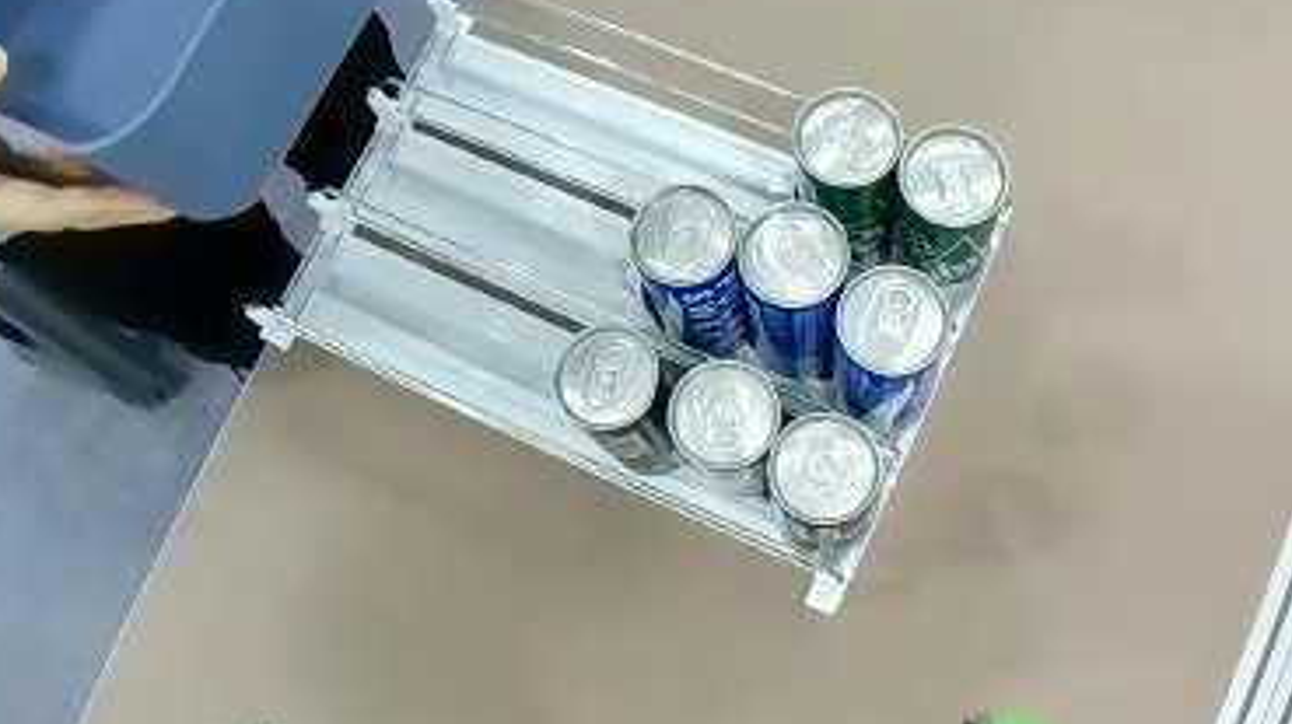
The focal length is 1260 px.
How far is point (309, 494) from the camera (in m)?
0.728
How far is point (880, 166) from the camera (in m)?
0.578
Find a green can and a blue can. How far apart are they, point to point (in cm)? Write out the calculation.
Green can: pixel (954, 176), depth ≈ 57.2 cm
Blue can: pixel (891, 327), depth ≈ 55.6 cm
Offset in the image plane ≈ 7.9 cm
Depth offset = 57.2 − 55.6 = 1.6 cm
Total distance = √(offset in the image plane² + depth offset²) = √(7.9² + 1.6²) = 8.1 cm
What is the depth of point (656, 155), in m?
0.744
